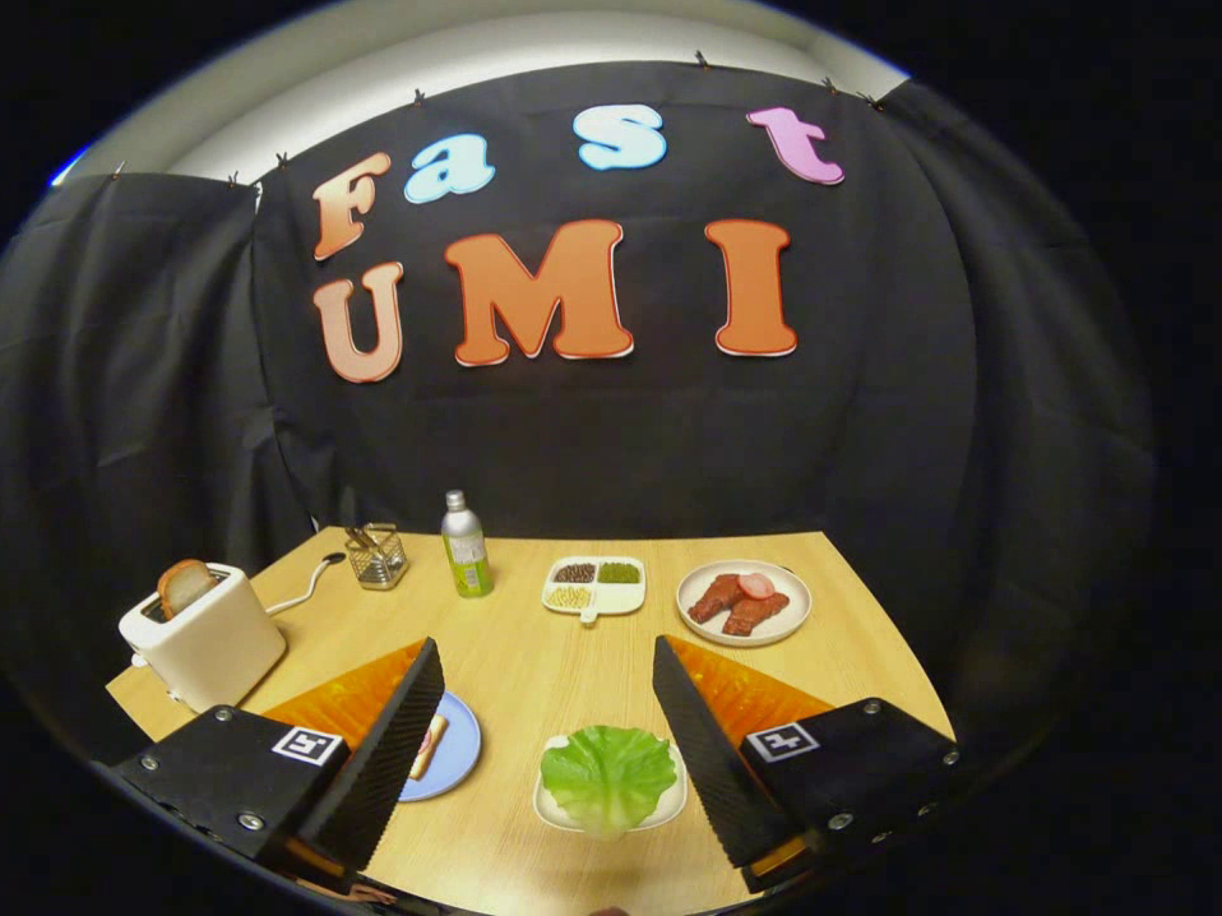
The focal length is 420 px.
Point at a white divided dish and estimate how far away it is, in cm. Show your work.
Location: (616, 598)
Edge pixels: (542, 590), (646, 590)
Apparent span = 646 − 542 = 104 px
Actual span ≈ 16.0 cm
Depth = focal length × actual span / apparent span = 420 × 16.0 / 104 = 64.6 cm
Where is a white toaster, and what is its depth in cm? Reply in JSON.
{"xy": [218, 646], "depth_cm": 35.7}
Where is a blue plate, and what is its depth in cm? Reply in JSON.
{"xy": [463, 735], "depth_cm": 35.4}
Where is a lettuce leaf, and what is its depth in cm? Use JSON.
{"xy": [598, 786], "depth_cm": 27.1}
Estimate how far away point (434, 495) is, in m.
1.029
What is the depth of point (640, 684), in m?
0.431
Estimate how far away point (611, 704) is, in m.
0.407
